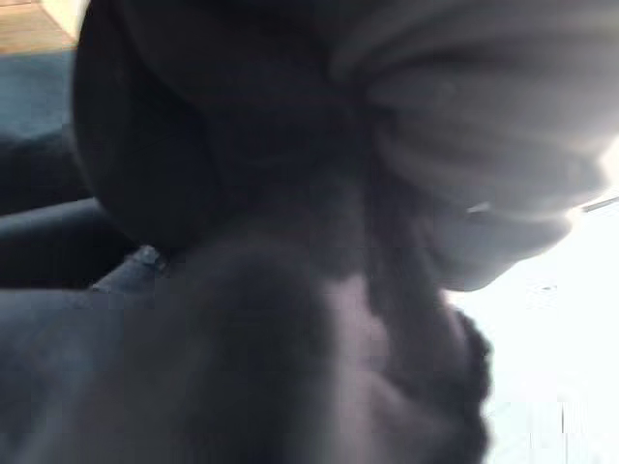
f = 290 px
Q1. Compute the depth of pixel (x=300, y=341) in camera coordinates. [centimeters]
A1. 6

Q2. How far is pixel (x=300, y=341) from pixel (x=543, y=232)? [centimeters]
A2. 7

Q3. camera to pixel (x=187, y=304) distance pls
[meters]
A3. 0.06

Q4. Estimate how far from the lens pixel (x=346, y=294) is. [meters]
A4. 0.07

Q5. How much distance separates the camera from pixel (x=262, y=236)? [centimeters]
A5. 7

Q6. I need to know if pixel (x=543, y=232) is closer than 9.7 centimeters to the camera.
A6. Yes.

